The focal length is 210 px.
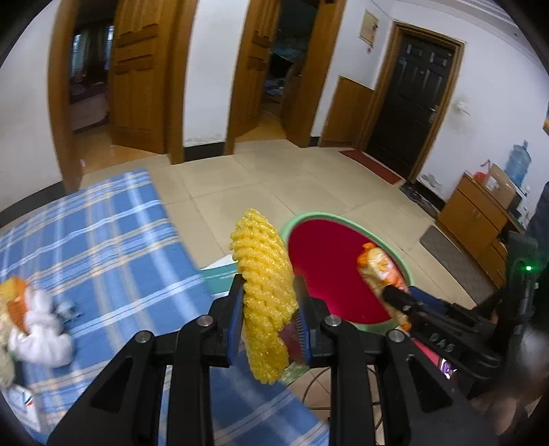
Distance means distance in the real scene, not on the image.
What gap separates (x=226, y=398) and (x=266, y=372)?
0.09 m

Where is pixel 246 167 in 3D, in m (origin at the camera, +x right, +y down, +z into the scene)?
(-0.194, -0.460, 1.570)

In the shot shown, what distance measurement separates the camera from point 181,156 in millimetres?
1436

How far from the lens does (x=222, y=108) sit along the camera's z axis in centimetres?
137.4

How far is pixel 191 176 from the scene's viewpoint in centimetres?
135.0

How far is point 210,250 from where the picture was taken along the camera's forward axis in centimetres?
92.9

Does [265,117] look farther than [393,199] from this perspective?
Yes

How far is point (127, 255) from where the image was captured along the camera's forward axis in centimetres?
21.1

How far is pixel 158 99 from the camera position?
122.7cm

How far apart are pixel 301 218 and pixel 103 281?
30.9cm

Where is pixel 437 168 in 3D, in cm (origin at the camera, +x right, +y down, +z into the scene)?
(186.2, -66.3, 177.1)

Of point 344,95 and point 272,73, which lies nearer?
point 344,95

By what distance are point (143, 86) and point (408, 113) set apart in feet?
9.23

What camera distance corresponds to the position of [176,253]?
0.23m

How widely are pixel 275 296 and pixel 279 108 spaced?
11.482 ft

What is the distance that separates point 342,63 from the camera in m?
1.60

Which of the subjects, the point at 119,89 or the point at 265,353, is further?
the point at 119,89

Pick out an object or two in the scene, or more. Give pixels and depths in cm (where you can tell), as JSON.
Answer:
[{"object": "blue water jug", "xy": [517, 166]}, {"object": "low wooden cabinet", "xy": [477, 213]}, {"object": "crumpled white tissue", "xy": [41, 339]}, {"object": "red mat", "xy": [371, 166], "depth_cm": 220.5}, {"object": "yellow foam fruit net", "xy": [264, 292]}, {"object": "dark door", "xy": [411, 100], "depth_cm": 180.9}]
